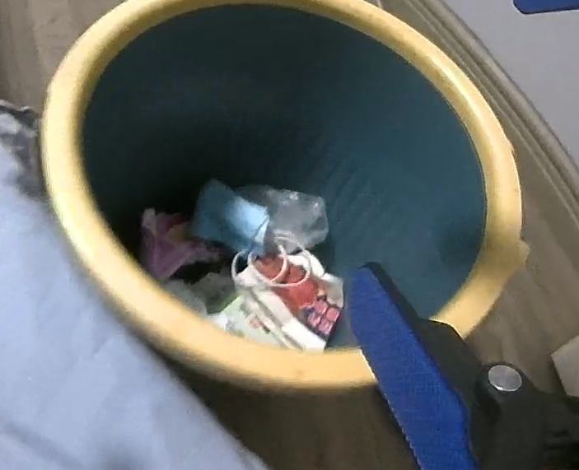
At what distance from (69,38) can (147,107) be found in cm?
37.7

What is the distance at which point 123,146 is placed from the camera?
12.33 inches

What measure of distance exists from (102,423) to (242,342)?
6.4cm

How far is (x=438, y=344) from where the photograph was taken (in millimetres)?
92

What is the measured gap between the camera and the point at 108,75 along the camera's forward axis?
0.827 ft

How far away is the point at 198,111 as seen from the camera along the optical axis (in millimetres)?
359

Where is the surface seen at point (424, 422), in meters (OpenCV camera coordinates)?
(0.026, 0.035, 0.087)

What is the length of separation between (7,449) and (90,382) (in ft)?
0.15

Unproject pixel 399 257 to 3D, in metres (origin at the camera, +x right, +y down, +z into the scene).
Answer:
(0.084, 0.019, 0.380)

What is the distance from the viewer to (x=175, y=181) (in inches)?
16.03

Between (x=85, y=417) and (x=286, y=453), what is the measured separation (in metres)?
0.28

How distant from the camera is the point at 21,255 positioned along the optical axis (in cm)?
20.5

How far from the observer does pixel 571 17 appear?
53.5 cm

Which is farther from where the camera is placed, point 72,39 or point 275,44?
point 72,39

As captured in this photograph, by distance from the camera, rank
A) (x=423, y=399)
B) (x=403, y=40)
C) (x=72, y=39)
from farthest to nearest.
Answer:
(x=72, y=39), (x=403, y=40), (x=423, y=399)

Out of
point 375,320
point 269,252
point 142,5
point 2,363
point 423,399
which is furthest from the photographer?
point 269,252

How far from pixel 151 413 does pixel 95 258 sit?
0.07m

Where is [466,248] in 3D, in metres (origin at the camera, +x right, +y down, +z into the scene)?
(0.103, 0.011, 0.281)

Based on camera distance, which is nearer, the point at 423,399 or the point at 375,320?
the point at 423,399

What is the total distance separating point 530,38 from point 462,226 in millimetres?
455

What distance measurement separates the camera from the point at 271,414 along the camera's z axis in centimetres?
43.9

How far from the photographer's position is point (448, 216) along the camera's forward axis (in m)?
0.32

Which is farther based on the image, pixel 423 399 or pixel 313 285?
pixel 313 285
